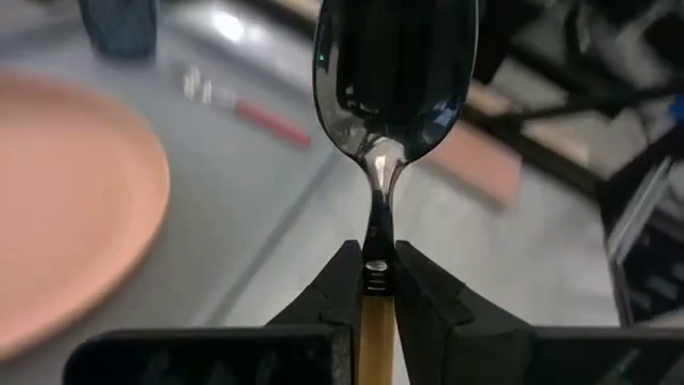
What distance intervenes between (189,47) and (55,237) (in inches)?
12.63

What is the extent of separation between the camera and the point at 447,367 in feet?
0.21

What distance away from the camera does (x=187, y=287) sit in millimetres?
279

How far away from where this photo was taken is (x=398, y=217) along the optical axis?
41.6cm

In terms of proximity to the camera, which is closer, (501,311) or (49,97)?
(501,311)

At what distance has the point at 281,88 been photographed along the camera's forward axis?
49.5 cm

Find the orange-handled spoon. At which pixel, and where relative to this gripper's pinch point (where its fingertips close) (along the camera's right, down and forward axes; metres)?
[394,79], offset (0.005, -0.054, -0.005)

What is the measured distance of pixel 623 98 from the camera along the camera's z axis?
0.62 m

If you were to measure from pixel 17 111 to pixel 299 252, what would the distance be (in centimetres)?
27.9

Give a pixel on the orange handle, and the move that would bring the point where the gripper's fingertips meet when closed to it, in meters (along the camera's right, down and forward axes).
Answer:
[376,340], offset (-0.001, 0.021, -0.014)

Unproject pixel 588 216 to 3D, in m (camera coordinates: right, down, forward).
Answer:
(0.413, 0.035, 0.582)

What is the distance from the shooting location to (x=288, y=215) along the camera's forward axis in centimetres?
35.9

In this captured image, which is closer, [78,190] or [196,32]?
[78,190]

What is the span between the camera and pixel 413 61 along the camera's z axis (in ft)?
0.34

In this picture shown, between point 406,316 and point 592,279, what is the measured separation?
515 mm

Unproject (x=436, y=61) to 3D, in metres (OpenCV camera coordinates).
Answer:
(0.027, -0.040, 0.103)

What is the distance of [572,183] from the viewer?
60.4cm

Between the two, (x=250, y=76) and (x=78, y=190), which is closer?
(x=78, y=190)

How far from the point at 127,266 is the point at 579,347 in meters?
0.28
